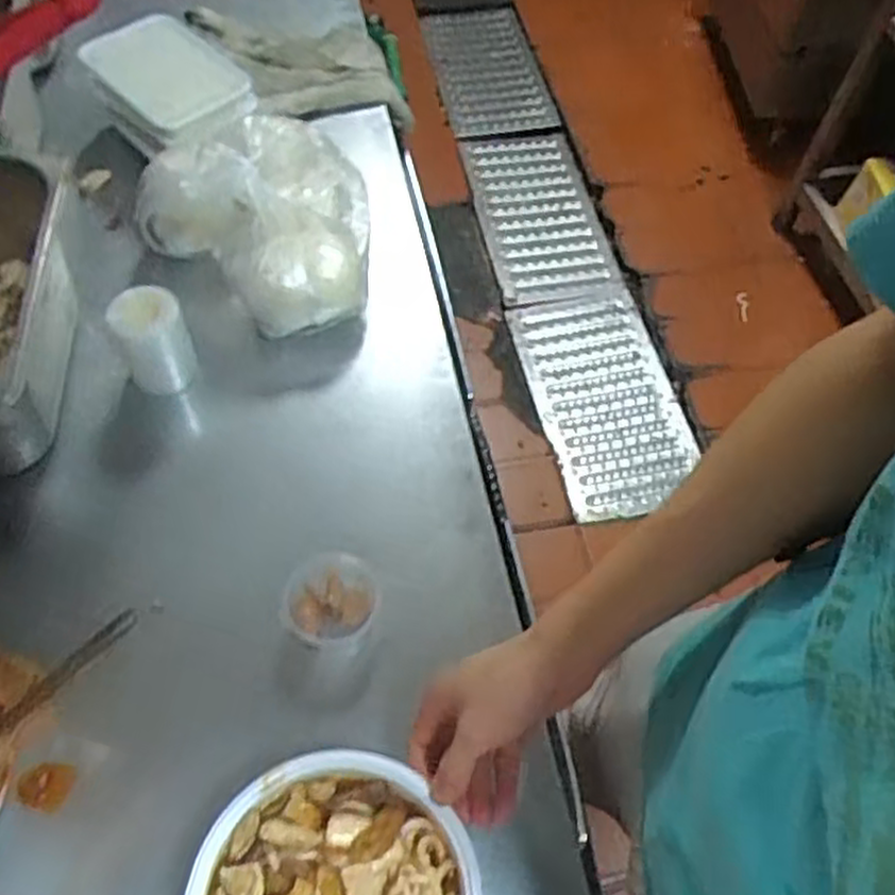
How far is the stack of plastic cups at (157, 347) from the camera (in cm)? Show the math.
Opposite edges: (130, 287), (181, 391)
Real size ≈ 10.0 cm
Apparent size = √((181 − 130)² + (391 − 287)²) = 116 px
Focal length ≈ 830 px
Depth = focal length × real size ÷ apparent size = 830 × 10.0 ÷ 116 = 71.6 cm
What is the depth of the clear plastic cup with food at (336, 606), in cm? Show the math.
Opposite edges: (281, 600), (380, 600)
Real size ≈ 7.4 cm
Apparent size = 380 − 281 = 99 px
Depth = focal length × real size ÷ apparent size = 830 × 7.4 ÷ 99 = 62.0 cm
